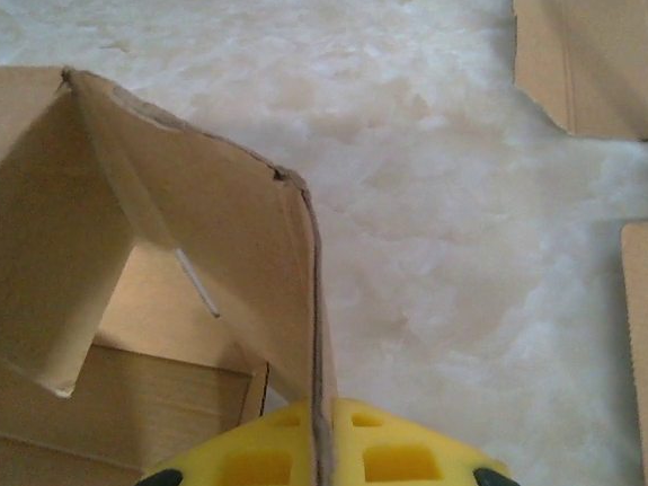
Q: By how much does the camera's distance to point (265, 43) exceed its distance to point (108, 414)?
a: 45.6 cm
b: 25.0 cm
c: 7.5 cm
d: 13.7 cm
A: d
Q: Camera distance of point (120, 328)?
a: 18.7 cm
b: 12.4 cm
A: a
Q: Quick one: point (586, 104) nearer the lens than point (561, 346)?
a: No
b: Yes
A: a
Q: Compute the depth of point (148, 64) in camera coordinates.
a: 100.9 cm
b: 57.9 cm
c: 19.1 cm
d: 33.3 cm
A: d
